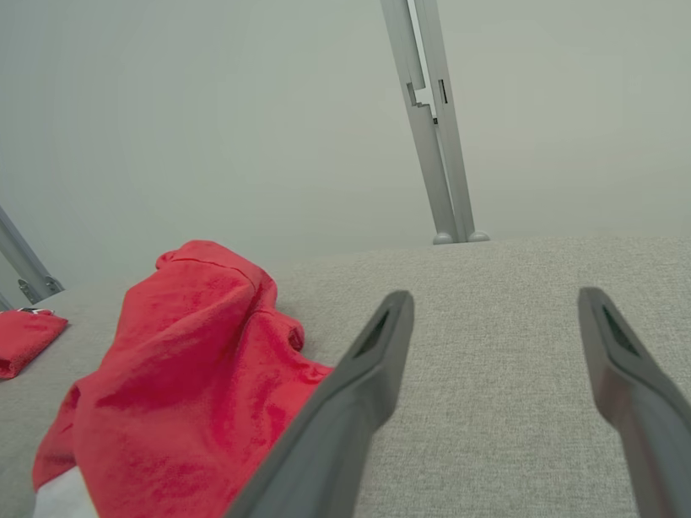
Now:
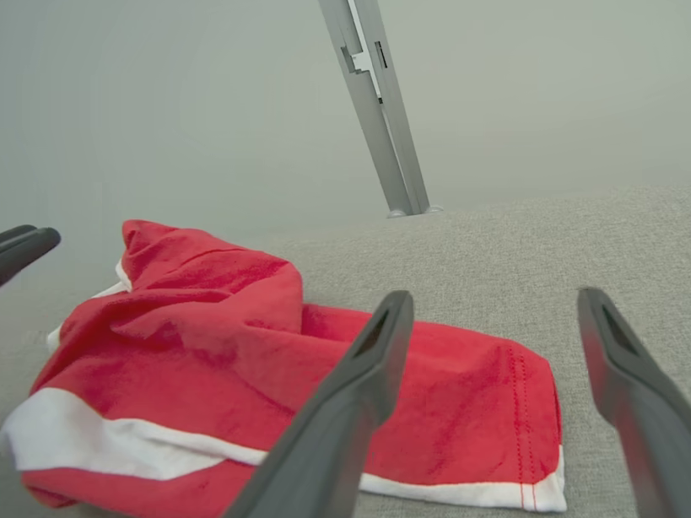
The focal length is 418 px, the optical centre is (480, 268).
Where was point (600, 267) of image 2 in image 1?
[655, 305]
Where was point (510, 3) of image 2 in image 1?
[565, 50]
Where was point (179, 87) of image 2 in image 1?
[254, 111]
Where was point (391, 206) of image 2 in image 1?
[438, 229]
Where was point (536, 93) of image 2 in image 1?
[584, 131]
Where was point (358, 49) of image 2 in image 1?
[422, 85]
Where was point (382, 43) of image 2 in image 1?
[445, 81]
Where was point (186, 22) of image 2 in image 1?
[267, 54]
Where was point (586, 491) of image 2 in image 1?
hidden
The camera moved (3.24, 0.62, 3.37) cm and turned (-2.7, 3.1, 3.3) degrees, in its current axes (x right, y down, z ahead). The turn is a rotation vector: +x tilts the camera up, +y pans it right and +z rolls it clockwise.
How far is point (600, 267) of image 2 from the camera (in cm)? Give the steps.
Same point in image 1: (655, 305)
Lens distortion: small
Without the rotation = (655, 305) rotated by (2.7, -3.1, -3.3) degrees = (630, 275)
Disparity in x = 630 - 600 = 30 px
Pixels from centre = 630 - 480 = 150 px
Depth = (focal length * move right - pixels from centre * move ahead) / disparity = (418 * 3.24 - 150 * 3.37) / 30 = (1354.32 - 505.5) / 30 = 848.82 / 30 = 28.3 cm
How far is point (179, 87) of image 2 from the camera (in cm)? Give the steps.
Same point in image 1: (254, 111)
Lens distortion: too large to triangulate
Depth ~ 63.2 cm
